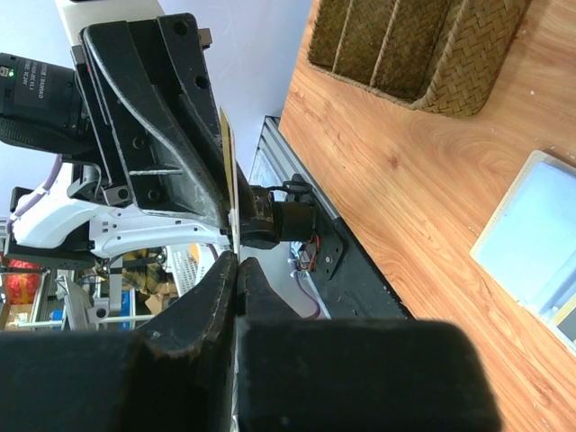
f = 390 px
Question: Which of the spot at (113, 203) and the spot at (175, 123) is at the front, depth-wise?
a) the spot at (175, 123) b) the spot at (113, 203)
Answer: a

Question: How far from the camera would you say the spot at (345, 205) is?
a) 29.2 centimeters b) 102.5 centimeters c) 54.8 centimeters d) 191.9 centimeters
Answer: c

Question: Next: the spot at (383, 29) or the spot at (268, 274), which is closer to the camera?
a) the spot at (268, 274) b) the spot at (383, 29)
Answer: b

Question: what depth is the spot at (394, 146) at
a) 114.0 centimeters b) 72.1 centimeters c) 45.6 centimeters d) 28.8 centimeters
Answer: c

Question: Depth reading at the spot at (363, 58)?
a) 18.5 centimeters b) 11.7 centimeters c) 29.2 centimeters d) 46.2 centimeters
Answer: d

